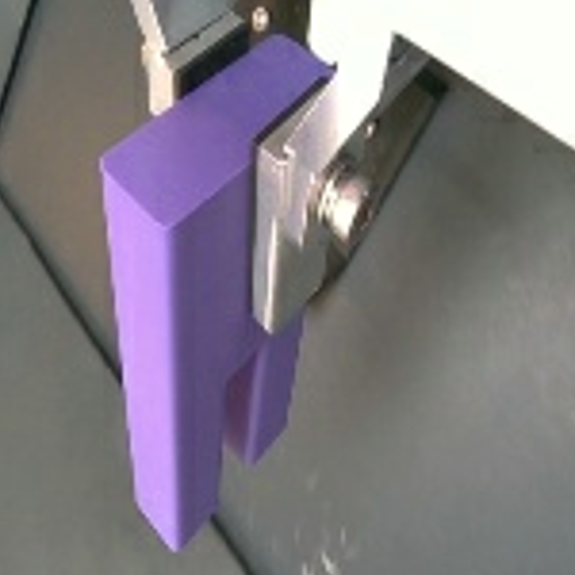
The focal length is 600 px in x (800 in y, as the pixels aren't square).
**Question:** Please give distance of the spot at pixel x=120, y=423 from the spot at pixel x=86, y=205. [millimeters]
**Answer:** 119 mm

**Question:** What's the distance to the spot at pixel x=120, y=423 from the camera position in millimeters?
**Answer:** 380 mm

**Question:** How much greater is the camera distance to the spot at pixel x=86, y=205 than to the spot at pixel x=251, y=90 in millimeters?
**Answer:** 284 mm

